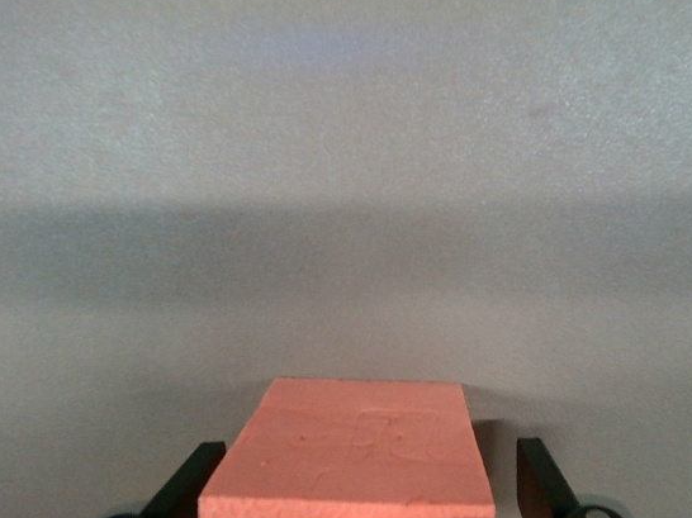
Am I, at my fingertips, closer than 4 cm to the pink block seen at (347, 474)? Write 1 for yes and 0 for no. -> 0
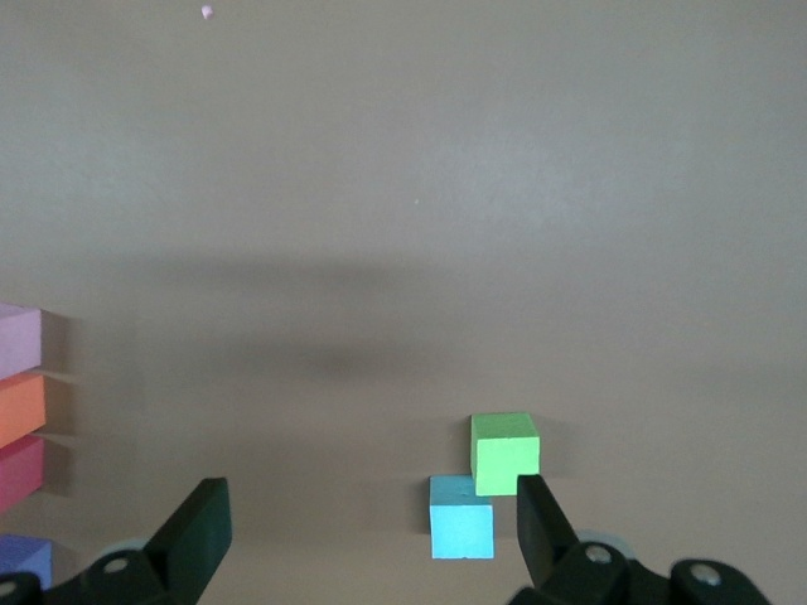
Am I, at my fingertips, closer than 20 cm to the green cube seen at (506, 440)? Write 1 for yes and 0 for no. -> 0
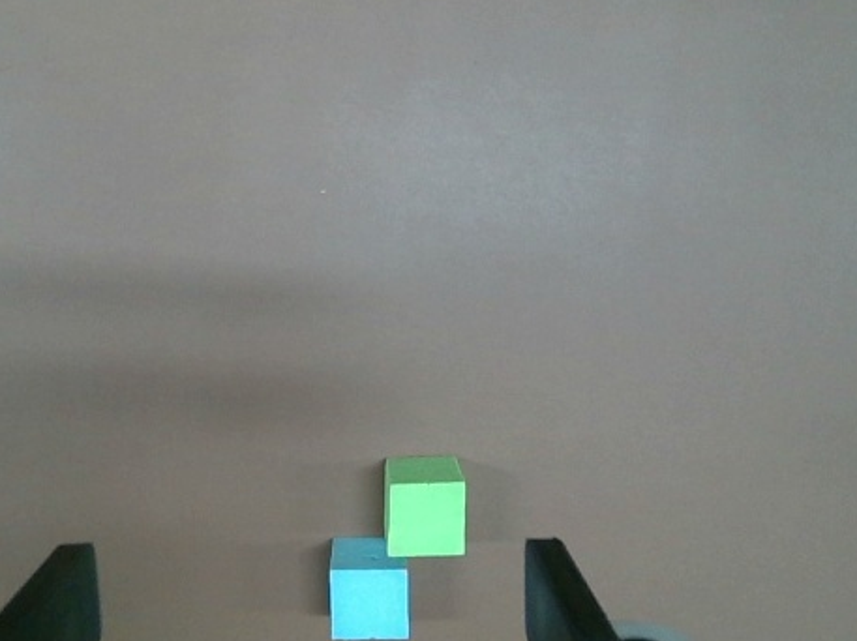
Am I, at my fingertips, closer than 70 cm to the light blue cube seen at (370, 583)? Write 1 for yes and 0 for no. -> 1
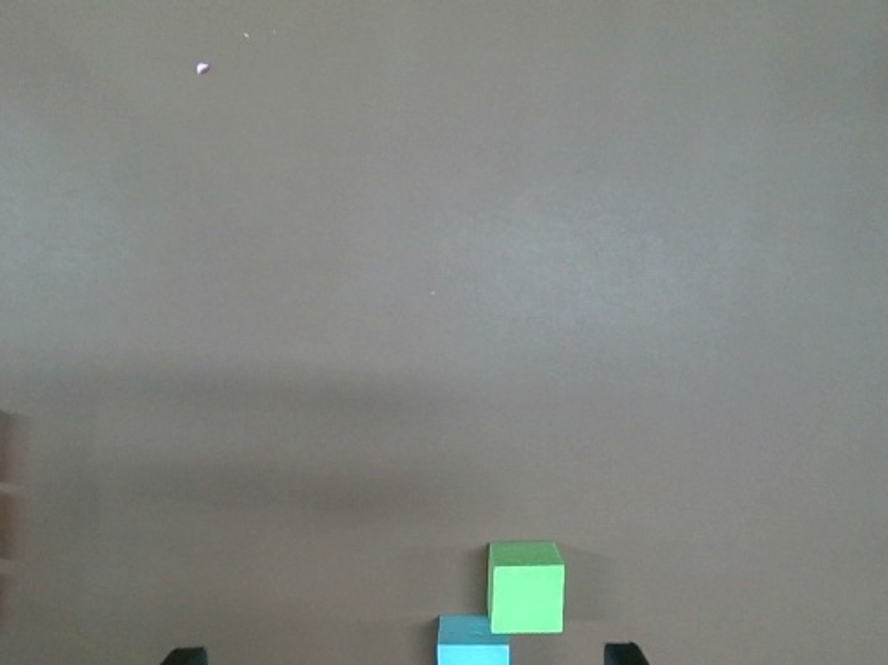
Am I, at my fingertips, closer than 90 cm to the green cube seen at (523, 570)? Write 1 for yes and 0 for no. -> 1
